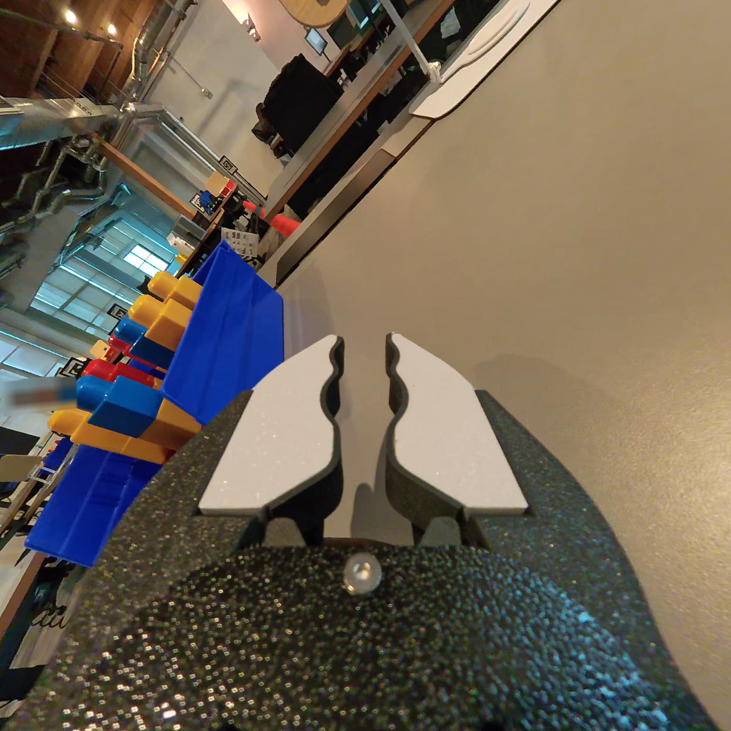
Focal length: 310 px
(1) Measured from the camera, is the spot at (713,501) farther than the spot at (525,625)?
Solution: yes
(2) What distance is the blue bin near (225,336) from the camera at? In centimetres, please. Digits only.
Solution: 26.6
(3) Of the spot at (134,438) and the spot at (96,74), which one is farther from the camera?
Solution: spot at (96,74)
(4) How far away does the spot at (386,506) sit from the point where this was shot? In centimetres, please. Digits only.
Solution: 16.1
